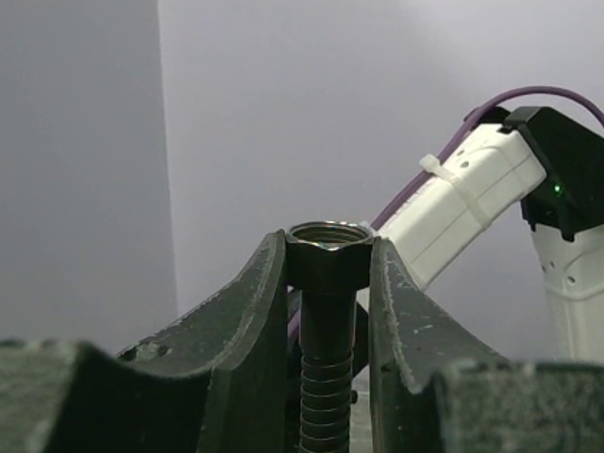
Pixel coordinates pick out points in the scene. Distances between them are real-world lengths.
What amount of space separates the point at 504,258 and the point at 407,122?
0.254 metres

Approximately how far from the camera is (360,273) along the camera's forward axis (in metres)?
0.115

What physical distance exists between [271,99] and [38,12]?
1.192ft

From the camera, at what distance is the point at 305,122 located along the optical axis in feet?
3.070

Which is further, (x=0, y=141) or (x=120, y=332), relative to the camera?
(x=120, y=332)

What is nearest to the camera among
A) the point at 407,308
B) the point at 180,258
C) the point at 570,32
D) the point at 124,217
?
the point at 407,308

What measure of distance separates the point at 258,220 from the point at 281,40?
0.314m

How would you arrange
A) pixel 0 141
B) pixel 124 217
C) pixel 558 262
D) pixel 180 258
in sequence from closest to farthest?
1. pixel 558 262
2. pixel 0 141
3. pixel 124 217
4. pixel 180 258

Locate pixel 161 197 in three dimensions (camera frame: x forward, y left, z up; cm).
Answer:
(107.9, 25.9, 5.5)

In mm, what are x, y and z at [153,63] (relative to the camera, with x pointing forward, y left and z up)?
(1023, 267, 293)

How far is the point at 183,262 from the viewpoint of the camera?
1.117m

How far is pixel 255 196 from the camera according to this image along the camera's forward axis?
1.010m

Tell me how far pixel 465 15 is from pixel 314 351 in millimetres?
821

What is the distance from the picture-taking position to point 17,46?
2.604 feet

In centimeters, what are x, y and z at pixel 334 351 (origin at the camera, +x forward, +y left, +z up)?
(7.9, -0.5, -1.7)

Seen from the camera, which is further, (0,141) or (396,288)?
(0,141)

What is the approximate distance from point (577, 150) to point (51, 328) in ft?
2.620

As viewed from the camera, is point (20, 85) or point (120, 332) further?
point (120, 332)

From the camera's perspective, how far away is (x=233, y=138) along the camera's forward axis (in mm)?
1006

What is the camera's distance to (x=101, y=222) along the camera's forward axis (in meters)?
0.963

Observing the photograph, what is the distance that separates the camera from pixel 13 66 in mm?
792

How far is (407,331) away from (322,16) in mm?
876

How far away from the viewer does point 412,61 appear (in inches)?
33.10
